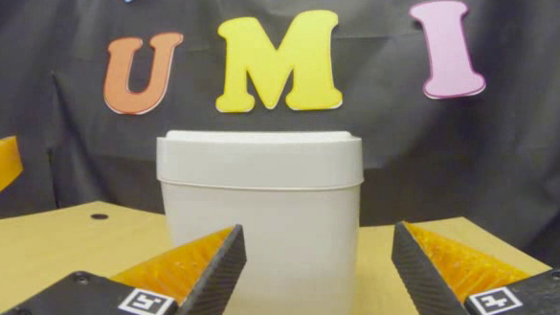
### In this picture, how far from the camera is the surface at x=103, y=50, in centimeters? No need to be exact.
91 cm.

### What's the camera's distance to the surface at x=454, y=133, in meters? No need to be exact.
0.65 m.

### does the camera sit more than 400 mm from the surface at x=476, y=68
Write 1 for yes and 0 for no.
1

